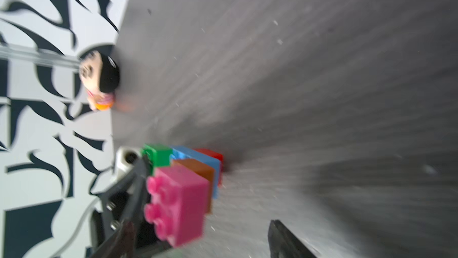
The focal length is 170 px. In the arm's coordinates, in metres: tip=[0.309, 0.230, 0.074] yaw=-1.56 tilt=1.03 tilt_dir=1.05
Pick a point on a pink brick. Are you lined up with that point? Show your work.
Pink brick: pixel (179, 204)
Where the gripper would land if lowered vertically: (271, 203)
Error right in the image ≈ -0.004 m
Error up in the image ≈ 0.015 m
Image right, in the arm's axes = (cos(yaw), sin(yaw)) = (cos(-1.56), sin(-1.56)) = (0.011, -1.000)
Image up, in the arm's axes = (-sin(yaw), cos(yaw)) = (1.000, 0.011)
Move = error right × image right + error up × image up = -0.004 × (0.011, -1.000) + 0.015 × (1.000, 0.011) = (0.015, 0.004) m
Goal = tip + move = (0.309, 0.230) + (0.015, 0.004) = (0.324, 0.234) m
Length of the move = √(0.015² + 0.004²) = 0.016 m
Lined up (within 0.02 m)? 0.016 < 0.02, so yes
